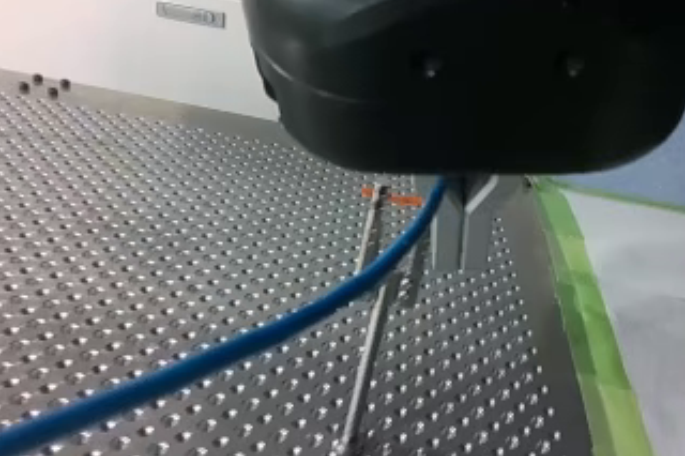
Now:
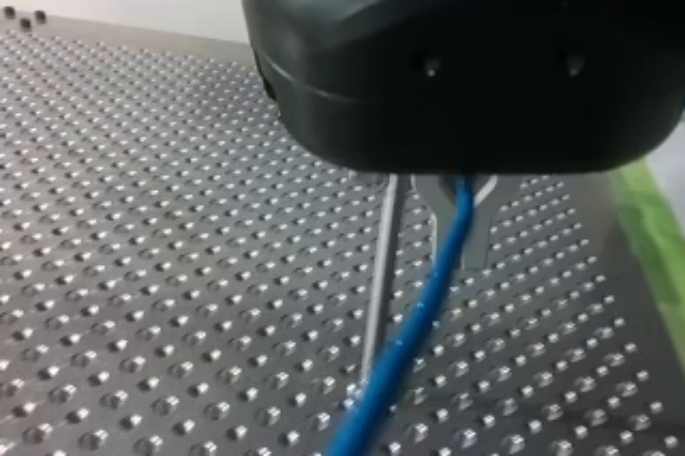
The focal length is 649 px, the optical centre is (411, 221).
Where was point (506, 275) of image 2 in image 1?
[460, 346]
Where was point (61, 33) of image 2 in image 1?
[84, 102]
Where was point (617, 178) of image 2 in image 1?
[558, 257]
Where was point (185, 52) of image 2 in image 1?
[195, 125]
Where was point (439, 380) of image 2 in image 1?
[402, 437]
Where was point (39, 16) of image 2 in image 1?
[64, 84]
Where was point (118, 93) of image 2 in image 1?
[140, 167]
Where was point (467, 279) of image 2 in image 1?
[429, 349]
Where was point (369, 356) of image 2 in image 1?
[350, 420]
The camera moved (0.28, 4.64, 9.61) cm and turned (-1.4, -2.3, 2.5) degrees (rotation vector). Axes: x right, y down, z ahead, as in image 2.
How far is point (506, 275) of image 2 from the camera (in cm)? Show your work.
In image 1: (460, 346)
Lens distortion: small
Without the rotation = (460, 346) rotated by (1.4, 2.3, -2.5) degrees = (491, 327)
Shift in y = 327 - 275 = 52 px
Pixels from centre = 327 - 221 = 106 px
Depth = (focal length * move down - pixels from centre * move ahead) / shift = (649 * 4.64 - 106 * 9.61) / 52 = (3011.36 - 1018.66) / 52 = 1992.7 / 52 = 38.3 cm
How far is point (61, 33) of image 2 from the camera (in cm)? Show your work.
In image 1: (84, 102)
Lens distortion: small
Without the rotation = (84, 102) rotated by (1.4, 2.3, -2.5) degrees = (110, 102)
Shift in y = 102 - 33 = 69 px
Pixels from centre = 102 - 221 = -119 px
Depth = (focal length * move down - pixels from centre * move ahead) / shift = (649 * 4.64 - (-119) * 9.61) / 69 = (3011.36 - (-1143.59)) / 69 = 4154.95 / 69 = 60.2 cm
